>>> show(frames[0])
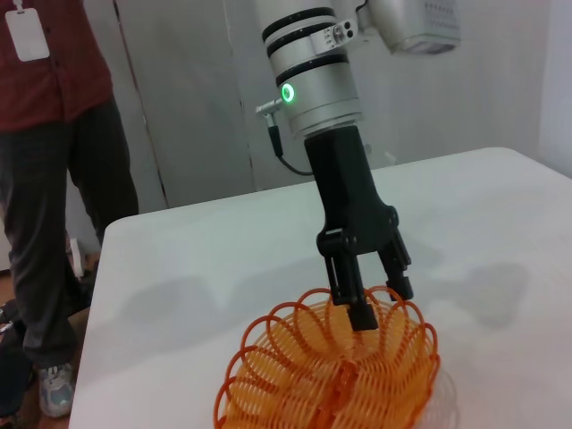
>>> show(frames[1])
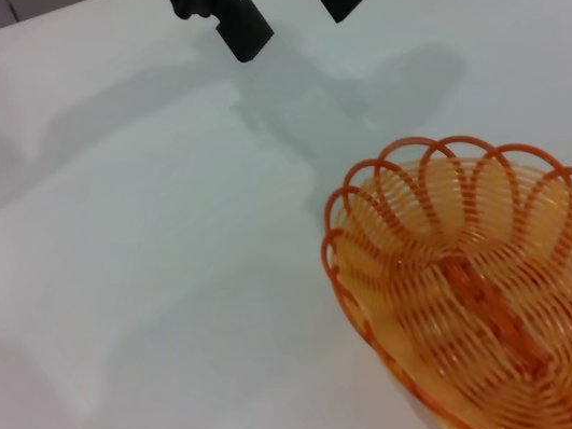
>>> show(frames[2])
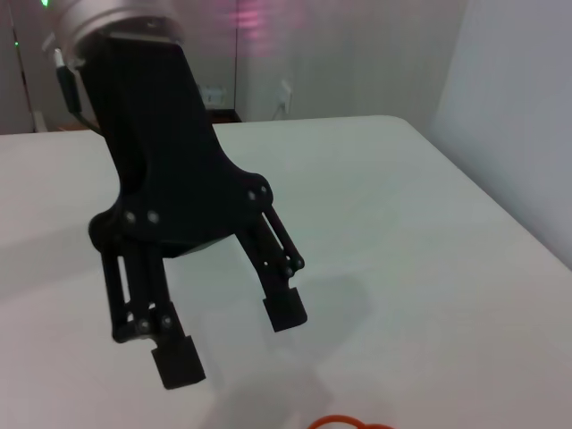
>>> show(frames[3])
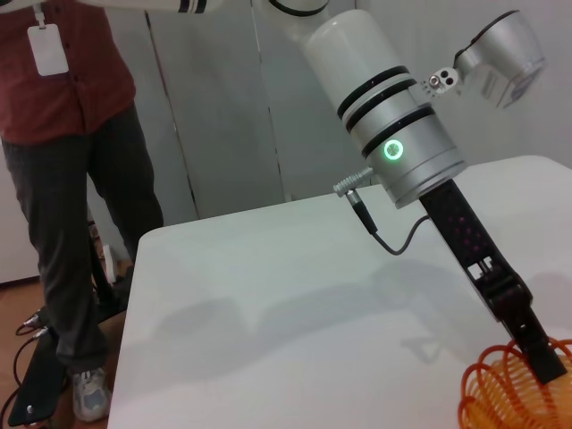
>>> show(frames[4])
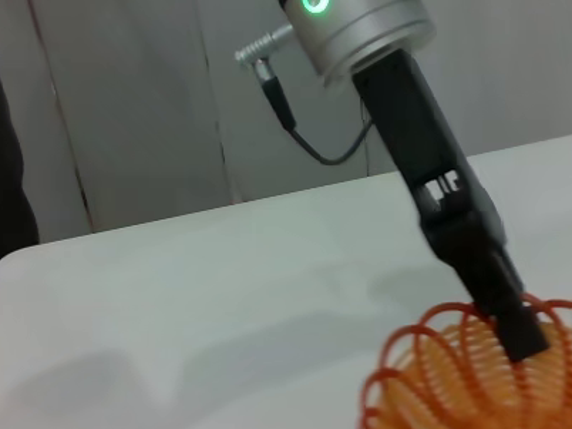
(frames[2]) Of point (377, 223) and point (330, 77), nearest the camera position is point (377, 223).
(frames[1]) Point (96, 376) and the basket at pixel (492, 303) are 202 millimetres apart.
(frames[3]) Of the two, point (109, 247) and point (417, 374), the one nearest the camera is point (417, 374).
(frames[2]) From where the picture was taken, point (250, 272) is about 463 millimetres away.
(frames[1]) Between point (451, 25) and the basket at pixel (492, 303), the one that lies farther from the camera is point (451, 25).
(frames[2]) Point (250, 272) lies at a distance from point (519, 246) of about 278 millimetres.
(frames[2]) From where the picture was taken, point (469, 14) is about 659 millimetres away.
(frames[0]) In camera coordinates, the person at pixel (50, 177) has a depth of 1173 millimetres.
